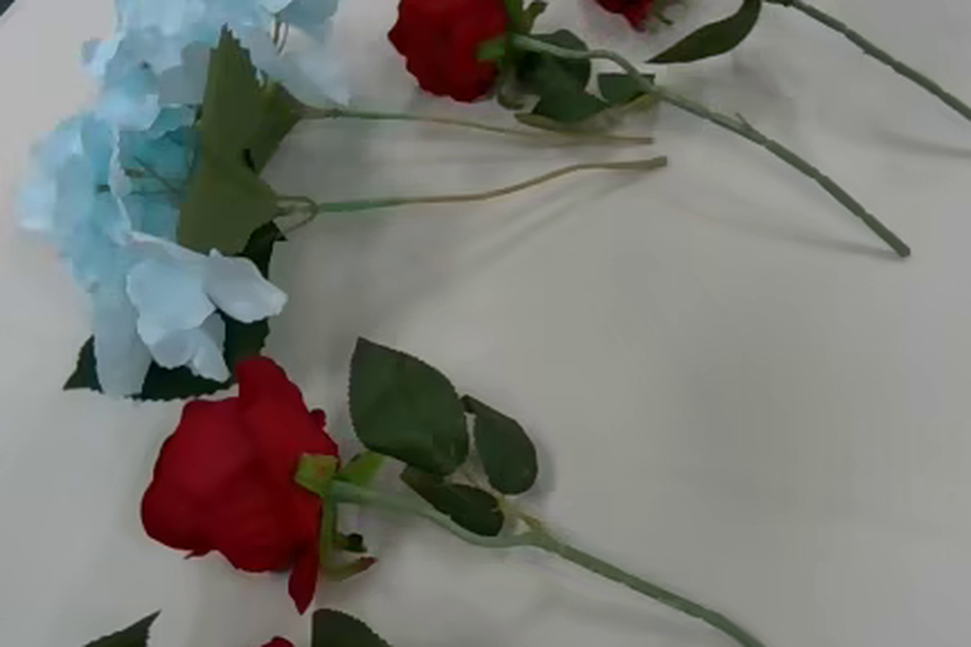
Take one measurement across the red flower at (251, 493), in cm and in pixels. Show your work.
True span: about 6.8 cm
Opposite edges: (223, 552), (300, 394)
Span in the image = sqrt((300 - 223)^2 + (552 - 394)^2) = 176 px
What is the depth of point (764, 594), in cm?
36.2
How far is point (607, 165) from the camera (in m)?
0.488
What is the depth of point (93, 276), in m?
0.370
